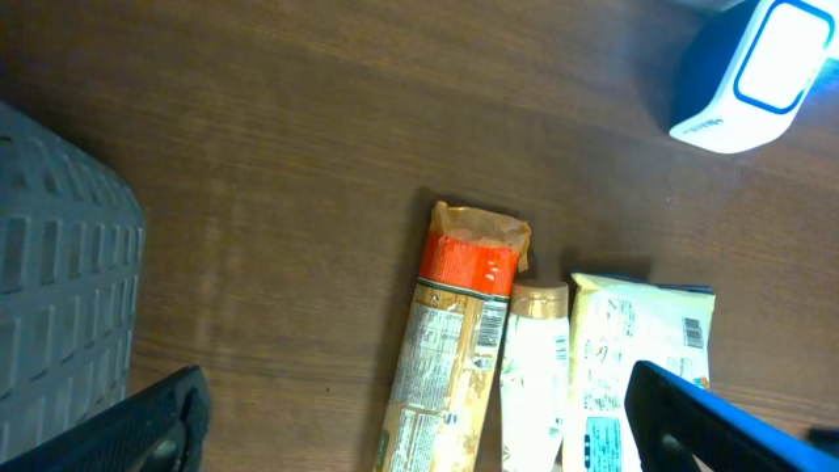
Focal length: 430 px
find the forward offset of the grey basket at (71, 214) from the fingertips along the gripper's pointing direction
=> 10.1 centimetres
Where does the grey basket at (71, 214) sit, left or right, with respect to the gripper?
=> left
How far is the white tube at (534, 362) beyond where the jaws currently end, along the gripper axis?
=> 21.0 centimetres
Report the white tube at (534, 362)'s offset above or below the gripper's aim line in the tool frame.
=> 18.5 centimetres down
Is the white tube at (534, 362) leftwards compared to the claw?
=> no
